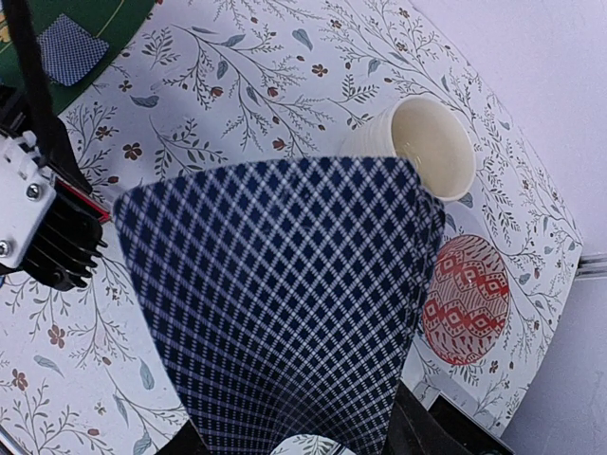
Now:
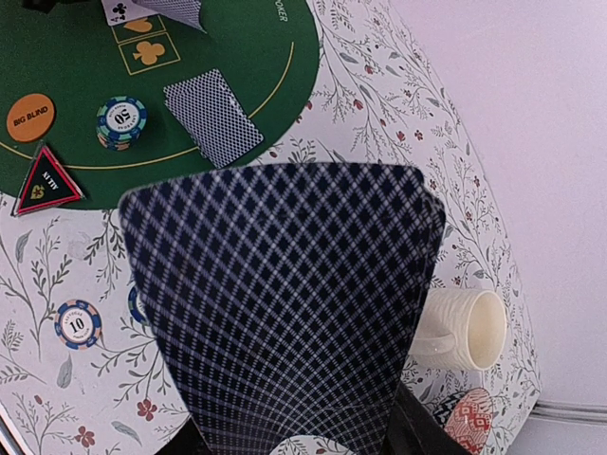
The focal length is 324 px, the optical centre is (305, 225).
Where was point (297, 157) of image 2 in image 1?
[152, 47]
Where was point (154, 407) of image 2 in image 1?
[62, 331]
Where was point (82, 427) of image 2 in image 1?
[15, 370]
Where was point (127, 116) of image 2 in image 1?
out of view
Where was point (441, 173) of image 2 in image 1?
[346, 12]
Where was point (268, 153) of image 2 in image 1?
[121, 55]
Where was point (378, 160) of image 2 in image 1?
[252, 18]
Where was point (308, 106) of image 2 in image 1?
[159, 2]
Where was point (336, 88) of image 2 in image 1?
out of view
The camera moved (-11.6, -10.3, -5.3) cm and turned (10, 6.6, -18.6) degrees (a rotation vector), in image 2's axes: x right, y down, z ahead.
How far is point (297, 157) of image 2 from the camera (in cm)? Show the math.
In image 1: (152, 47)
Lens distortion: too large to triangulate
Depth ≈ 32.7 cm
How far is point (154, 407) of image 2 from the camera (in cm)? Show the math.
In image 1: (62, 331)
Lens distortion: too large to triangulate
Depth ≈ 21.6 cm
